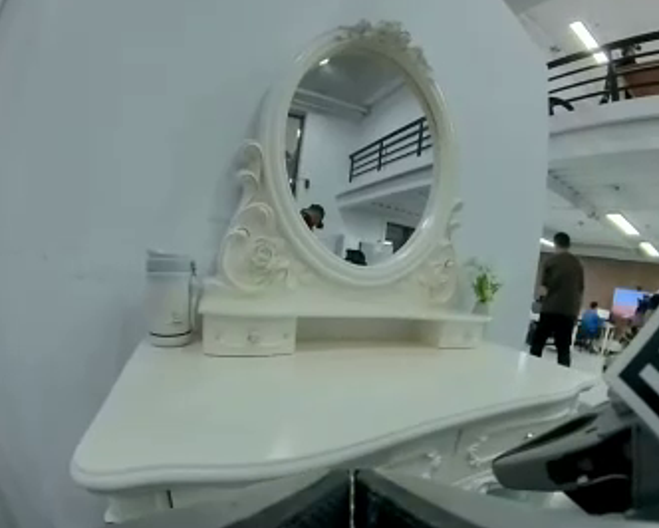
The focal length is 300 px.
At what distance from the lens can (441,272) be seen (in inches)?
32.68

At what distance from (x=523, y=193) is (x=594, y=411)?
112.3cm

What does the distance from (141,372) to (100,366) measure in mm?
259

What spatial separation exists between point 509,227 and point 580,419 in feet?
3.294

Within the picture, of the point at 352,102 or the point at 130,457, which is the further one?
the point at 352,102

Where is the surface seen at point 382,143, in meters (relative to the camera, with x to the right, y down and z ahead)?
(0.139, -0.329, 0.794)

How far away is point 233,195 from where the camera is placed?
65.5cm

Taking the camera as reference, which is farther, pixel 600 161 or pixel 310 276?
pixel 600 161

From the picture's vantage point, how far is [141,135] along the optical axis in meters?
0.570

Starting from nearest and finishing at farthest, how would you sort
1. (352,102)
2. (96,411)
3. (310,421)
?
(310,421) → (96,411) → (352,102)

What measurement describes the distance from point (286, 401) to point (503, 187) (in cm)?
103.3

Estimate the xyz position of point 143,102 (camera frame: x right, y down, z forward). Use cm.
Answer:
(-39.1, -35.7, 56.3)

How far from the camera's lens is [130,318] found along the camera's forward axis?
0.569 meters

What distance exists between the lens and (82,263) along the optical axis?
1.747 ft

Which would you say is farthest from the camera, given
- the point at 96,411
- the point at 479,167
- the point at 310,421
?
the point at 479,167

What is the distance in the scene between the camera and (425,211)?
2.781ft

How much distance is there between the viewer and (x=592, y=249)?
4685 millimetres

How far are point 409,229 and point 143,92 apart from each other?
734 millimetres

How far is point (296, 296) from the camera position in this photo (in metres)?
0.671

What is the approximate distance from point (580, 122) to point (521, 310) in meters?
2.864

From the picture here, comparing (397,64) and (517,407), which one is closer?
(517,407)

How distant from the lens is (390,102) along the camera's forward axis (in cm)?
79.0

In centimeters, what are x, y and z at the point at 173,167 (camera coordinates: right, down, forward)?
(-33.0, -21.3, 60.3)
